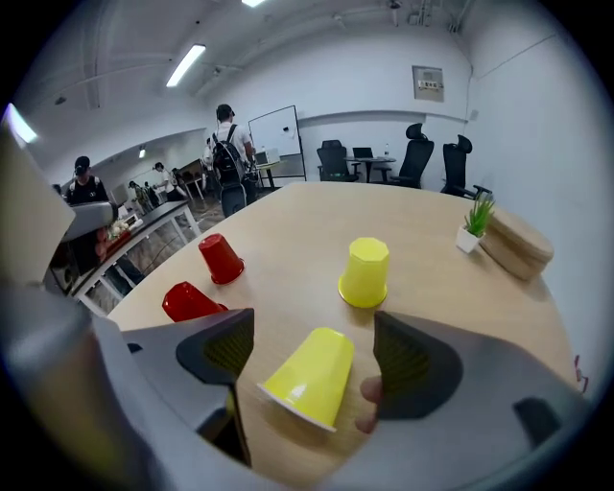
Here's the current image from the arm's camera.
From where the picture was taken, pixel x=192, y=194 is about 431.0 centimeters away.
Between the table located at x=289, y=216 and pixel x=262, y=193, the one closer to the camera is the table located at x=289, y=216.
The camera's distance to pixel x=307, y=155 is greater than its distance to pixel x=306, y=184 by 189.1 centimeters.
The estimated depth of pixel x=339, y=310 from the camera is 18.4 centimeters.
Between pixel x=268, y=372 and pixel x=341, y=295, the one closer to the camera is pixel x=268, y=372.
